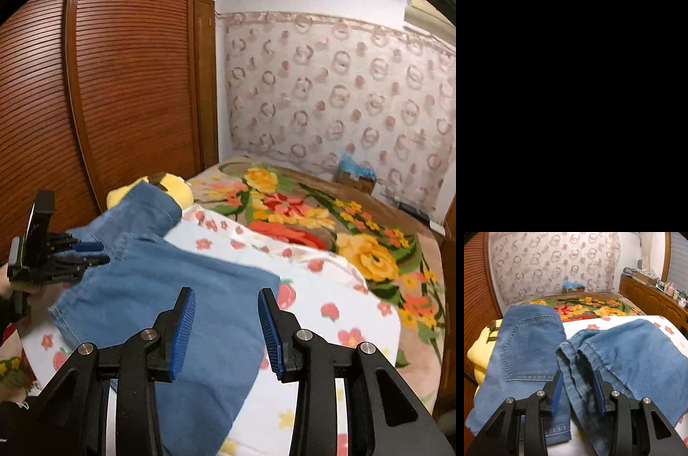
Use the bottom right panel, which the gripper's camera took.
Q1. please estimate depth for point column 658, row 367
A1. That's 13.9 centimetres.

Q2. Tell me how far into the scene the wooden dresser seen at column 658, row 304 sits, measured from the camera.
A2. Depth: 109.0 centimetres.

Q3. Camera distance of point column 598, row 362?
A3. 12.4 centimetres from the camera.

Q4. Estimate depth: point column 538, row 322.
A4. Its depth is about 20.3 centimetres.

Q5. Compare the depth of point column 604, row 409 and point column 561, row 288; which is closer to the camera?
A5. point column 604, row 409

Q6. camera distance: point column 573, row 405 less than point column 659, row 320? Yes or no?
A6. Yes

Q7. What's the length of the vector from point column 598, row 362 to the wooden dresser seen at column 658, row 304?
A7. Estimated: 159.9 centimetres.

